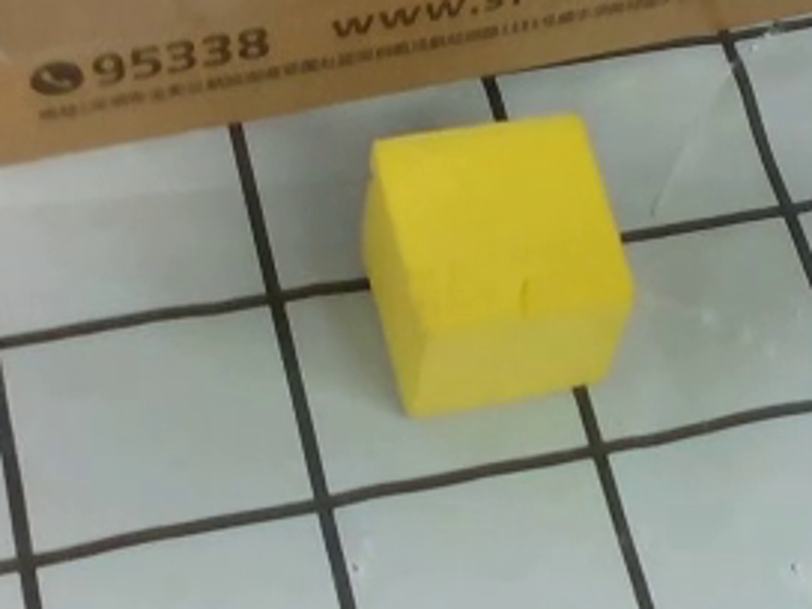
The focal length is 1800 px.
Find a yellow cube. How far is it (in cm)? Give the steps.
Position in the image: (497, 258)
Endpoints: (469, 127), (524, 399)
Apparent span = sqrt((524 - 469)^2 + (399 - 127)^2) = 278 px
True span ≈ 5.0 cm
Depth = focal length * true span / apparent span = 1800 * 5.0 / 278 = 32.4 cm
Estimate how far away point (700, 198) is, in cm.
35.5
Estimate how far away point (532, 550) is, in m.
0.32
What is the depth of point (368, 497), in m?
0.32
